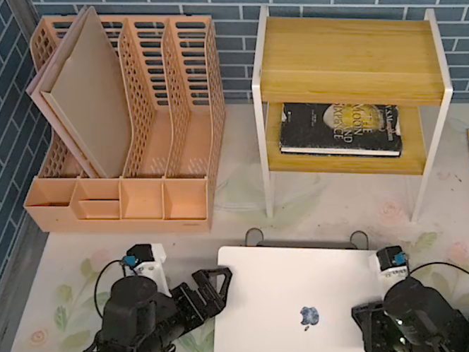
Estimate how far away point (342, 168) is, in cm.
91.1
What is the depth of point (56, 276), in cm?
95.4
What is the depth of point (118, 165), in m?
1.015
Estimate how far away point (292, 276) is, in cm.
83.4
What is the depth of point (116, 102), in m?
1.031
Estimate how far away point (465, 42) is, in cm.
113.9
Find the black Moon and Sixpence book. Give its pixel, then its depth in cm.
(341, 130), 94.1 cm
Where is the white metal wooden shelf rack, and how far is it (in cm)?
(298, 60), 83.6 cm
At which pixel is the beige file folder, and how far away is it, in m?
(89, 97), 1.012 m
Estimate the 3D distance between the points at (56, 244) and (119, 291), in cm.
42.5
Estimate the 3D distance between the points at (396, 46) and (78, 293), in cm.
70.7
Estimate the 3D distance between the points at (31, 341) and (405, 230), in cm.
69.5
